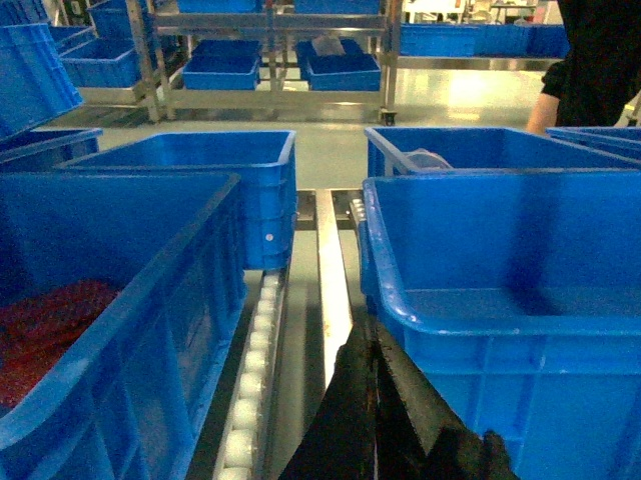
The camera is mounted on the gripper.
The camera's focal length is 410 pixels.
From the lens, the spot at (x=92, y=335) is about 18.9 cm away.
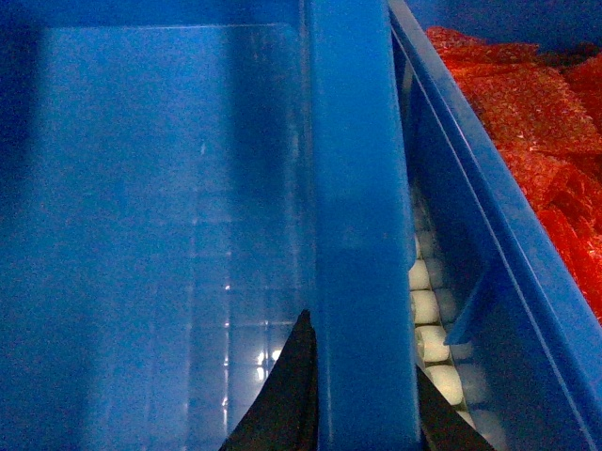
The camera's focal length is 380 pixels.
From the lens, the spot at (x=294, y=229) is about 23.9 cm away.
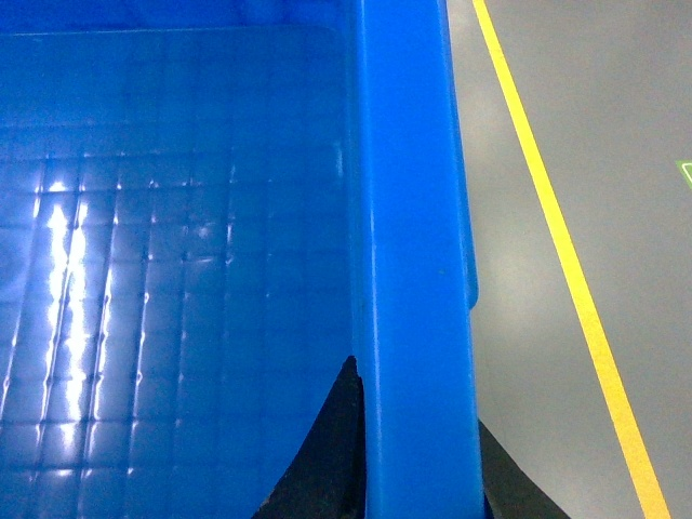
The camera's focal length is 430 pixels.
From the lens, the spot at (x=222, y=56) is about 26.1 cm away.
